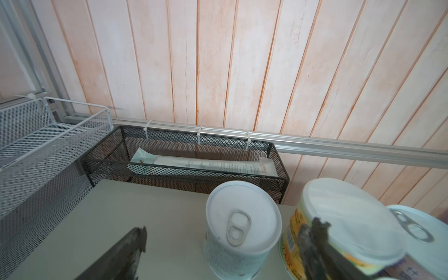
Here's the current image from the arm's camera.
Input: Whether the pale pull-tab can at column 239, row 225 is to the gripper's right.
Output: Yes.
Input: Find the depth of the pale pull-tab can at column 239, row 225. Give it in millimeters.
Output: 147 mm.
